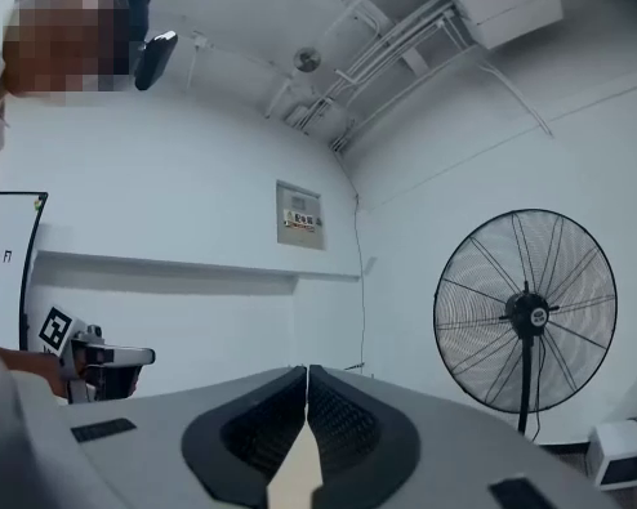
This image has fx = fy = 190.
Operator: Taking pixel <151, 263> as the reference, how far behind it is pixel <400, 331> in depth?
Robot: 0.68 m
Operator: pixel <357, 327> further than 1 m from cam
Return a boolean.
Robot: true
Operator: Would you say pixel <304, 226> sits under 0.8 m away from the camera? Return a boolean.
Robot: false
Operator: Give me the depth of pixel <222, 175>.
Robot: 1.31 m
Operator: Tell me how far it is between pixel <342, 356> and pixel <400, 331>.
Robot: 0.57 m
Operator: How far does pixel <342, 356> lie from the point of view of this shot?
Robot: 1.53 m
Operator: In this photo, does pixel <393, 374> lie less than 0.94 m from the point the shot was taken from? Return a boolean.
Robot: false
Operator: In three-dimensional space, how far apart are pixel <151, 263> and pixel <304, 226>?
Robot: 1.19 m
